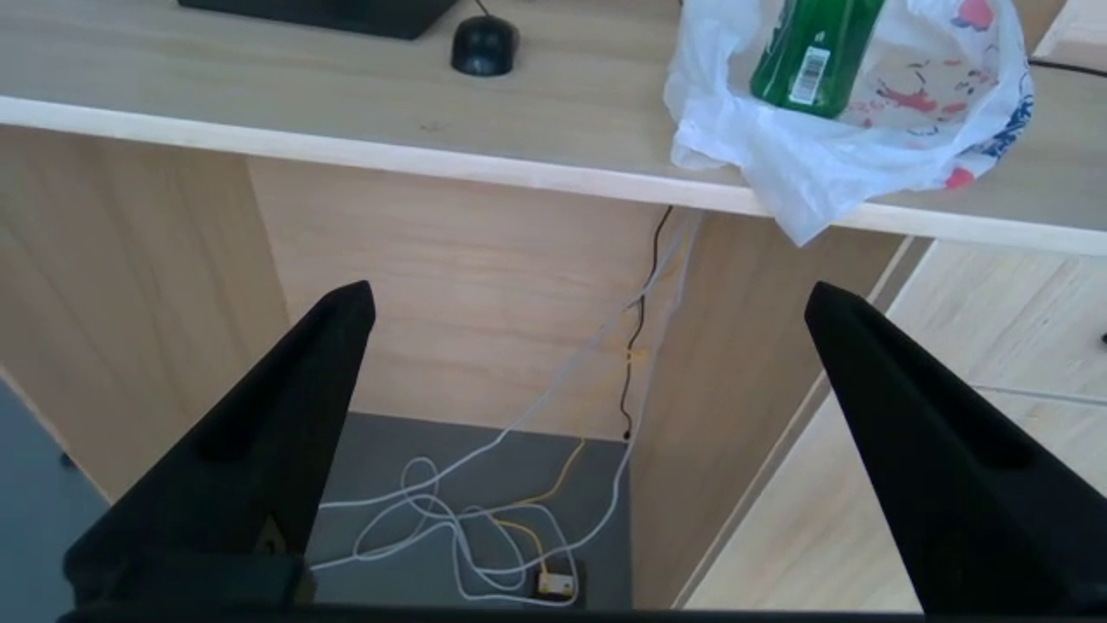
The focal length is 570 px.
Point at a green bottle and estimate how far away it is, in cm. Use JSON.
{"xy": [808, 66], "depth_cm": 37.0}
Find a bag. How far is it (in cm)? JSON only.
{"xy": [921, 141], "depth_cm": 34.3}
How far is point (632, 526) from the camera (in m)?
1.117
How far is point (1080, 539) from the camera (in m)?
0.070
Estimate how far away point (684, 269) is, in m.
0.901
